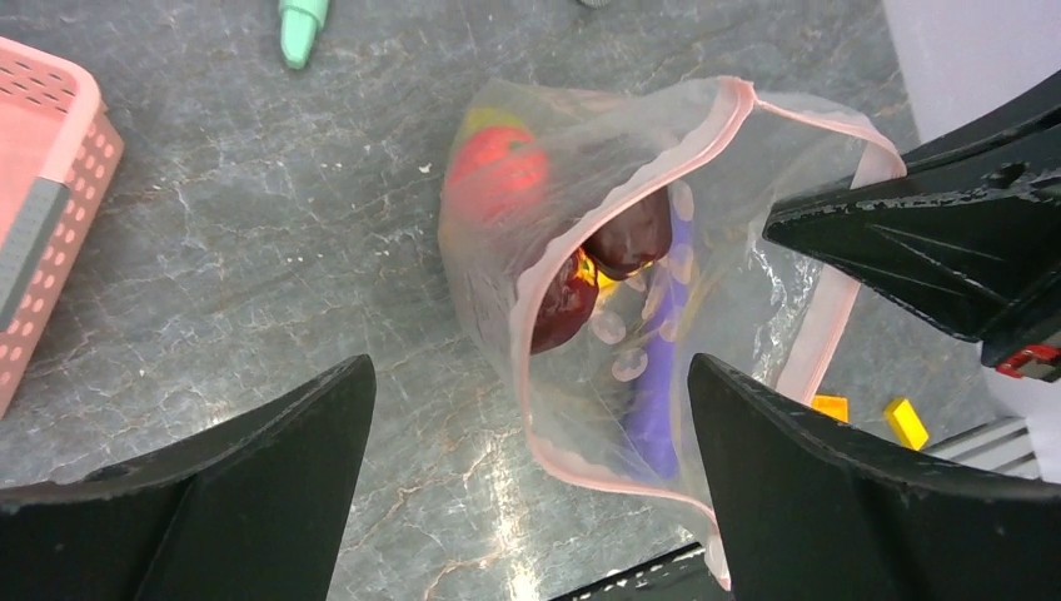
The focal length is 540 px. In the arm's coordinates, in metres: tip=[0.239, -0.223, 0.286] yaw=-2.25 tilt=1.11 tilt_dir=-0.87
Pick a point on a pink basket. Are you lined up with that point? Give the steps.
Pink basket: pixel (60, 143)
Going straight down, the gripper lands at: (407, 395)
Error right in the image: about -0.192 m
Error up in the image: about 0.126 m
Image right, in the arm's axes = (cos(yaw), sin(yaw)) = (cos(-2.25), sin(-2.25)) = (-0.628, -0.778)
Image up, in the arm's axes = (-sin(yaw), cos(yaw)) = (0.778, -0.628)
Move = error right * image right + error up * image up = -0.192 * (-0.628, -0.778) + 0.126 * (0.778, -0.628) = (0.219, 0.070) m
Target = tip + move = (0.239, -0.223) + (0.219, 0.070) = (0.458, -0.153) m
Length of the move = sqrt(0.219^2 + 0.070^2) = 0.230 m
Lined up (within 0.02 m)? 0.230 >= 0.02, so no
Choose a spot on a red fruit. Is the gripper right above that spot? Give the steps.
Red fruit: pixel (568, 301)
Going straight down, the gripper lands at: (407, 395)
Error right in the image: about 0.068 m
Error up in the image: about 0.048 m
Image right, in the arm's axes = (cos(yaw), sin(yaw)) = (cos(-2.25), sin(-2.25)) = (-0.628, -0.778)
Image up, in the arm's axes = (-sin(yaw), cos(yaw)) = (0.778, -0.628)
Move = error right * image right + error up * image up = 0.068 * (-0.628, -0.778) + 0.048 * (0.778, -0.628) = (-0.005, -0.083) m
Target = tip + move = (0.239, -0.223) + (-0.005, -0.083) = (0.234, -0.306) m
Length of the move = sqrt((-0.005)^2 + (-0.083)^2) = 0.083 m
Lined up (within 0.02 m)? 0.083 >= 0.02, so no
